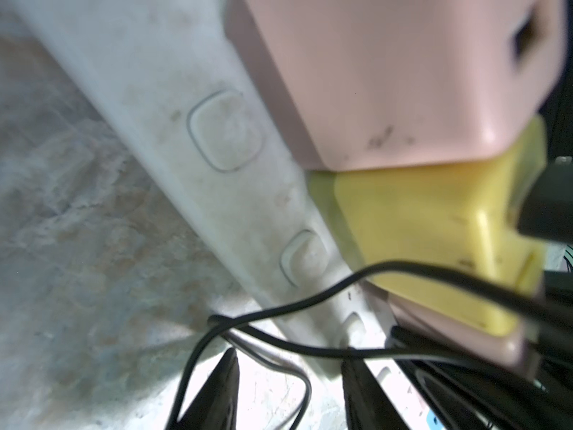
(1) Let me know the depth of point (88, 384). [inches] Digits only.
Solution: 3.0
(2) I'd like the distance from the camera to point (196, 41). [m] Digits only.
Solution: 0.051
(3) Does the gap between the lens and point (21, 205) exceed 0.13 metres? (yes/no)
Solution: no
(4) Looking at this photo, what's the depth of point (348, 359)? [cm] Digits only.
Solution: 8.4
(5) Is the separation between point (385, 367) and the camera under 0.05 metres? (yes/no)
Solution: no
